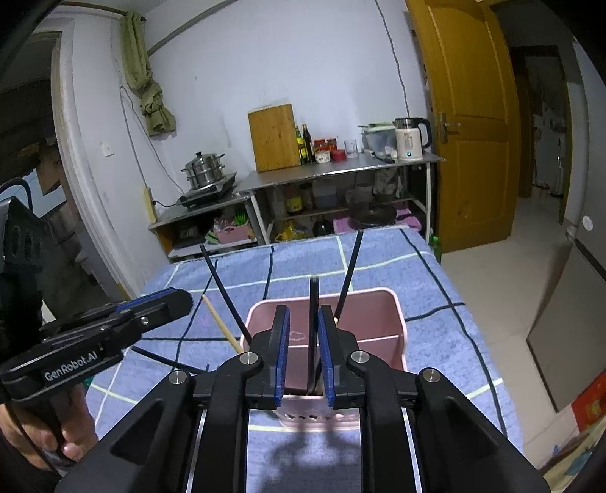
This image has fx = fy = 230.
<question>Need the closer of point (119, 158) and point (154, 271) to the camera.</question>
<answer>point (119, 158)</answer>
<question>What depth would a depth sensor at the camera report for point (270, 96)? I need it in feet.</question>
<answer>4.3 ft</answer>
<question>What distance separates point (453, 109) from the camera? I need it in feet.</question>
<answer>3.1 ft</answer>
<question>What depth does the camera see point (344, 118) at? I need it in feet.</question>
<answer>4.4 ft</answer>
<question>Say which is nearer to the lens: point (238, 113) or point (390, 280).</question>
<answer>point (390, 280)</answer>
